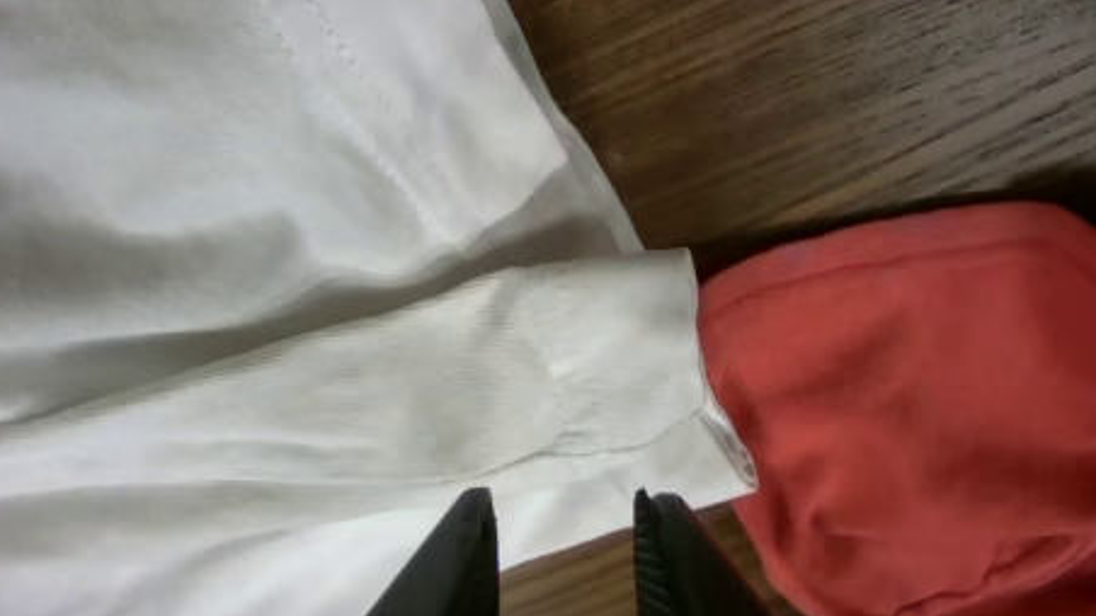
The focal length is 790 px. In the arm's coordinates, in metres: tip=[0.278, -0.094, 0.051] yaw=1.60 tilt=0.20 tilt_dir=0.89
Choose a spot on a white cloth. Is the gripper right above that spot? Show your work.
White cloth: pixel (243, 292)
Where the gripper would land: (548, 331)
Gap right in the picture: about -0.048 m
Gap up in the picture: about 0.004 m
Picture right, in the arm's axes = (cos(yaw), sin(yaw)) = (cos(1.60), sin(1.60)) = (-0.029, 1.000)
Picture up, in the arm's axes = (-sin(yaw), cos(yaw)) = (-1.000, -0.029)
Move = gap right * picture right + gap up * picture up = -0.048 * (-0.029, 1.000) + 0.004 * (-1.000, -0.029) = (-0.003, -0.048) m
New position = tip + move = (0.278, -0.094) + (-0.003, -0.048) = (0.275, -0.142) m
Length of the move = sqrt((-0.003)^2 + (-0.048)^2) = 0.048 m
Lined up (within 0.02 m)? 0.048 >= 0.02, so no
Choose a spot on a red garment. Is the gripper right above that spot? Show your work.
Red garment: pixel (1058, 445)
Where the gripper would land: (548, 331)
Gap right in the picture: about 0.123 m
Gap up in the picture: about -0.063 m
Picture right, in the arm's axes = (cos(yaw), sin(yaw)) = (cos(1.60), sin(1.60)) = (-0.029, 1.000)
Picture up, in the arm's axes = (-sin(yaw), cos(yaw)) = (-1.000, -0.029)
Move = gap right * picture right + gap up * picture up = 0.123 * (-0.029, 1.000) + (-0.063) * (-1.000, -0.029) = (0.059, 0.125) m
New position = tip + move = (0.278, -0.094) + (0.059, 0.125) = (0.337, 0.031) m
Length of the move = sqrt(0.059^2 + 0.125^2) = 0.138 m
Lined up (within 0.02 m)? 0.138 >= 0.02, so no
